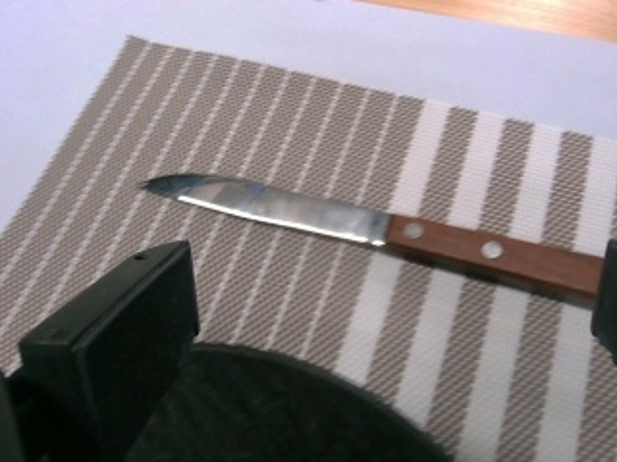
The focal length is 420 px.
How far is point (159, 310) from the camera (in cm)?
7.6
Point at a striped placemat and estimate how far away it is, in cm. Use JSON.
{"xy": [473, 351], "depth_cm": 14.0}
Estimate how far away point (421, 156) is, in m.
0.168
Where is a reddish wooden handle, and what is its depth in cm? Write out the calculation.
Location: (536, 266)
Edge pixels: (489, 273), (498, 236)
Size in the image = sqrt((498 - 489)**2 + (273 - 236)**2) = 38 px
Real size ~ 1.3 cm
Distance from the camera = focal length * real size / size in the image = 420 * 1.3 / 38 = 14.4 cm
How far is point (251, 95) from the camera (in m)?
0.187
